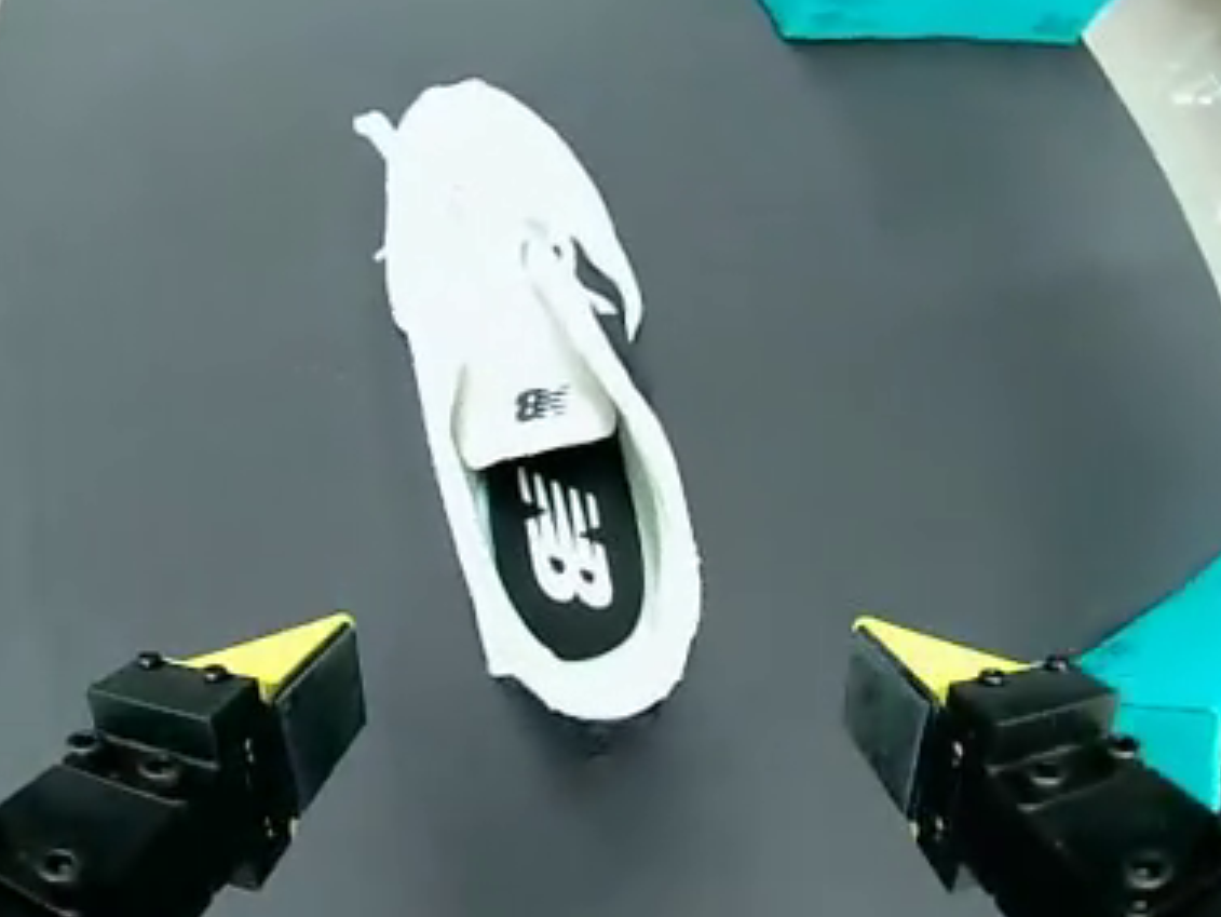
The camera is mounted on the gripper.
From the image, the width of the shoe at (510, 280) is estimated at 7.3 centimeters.
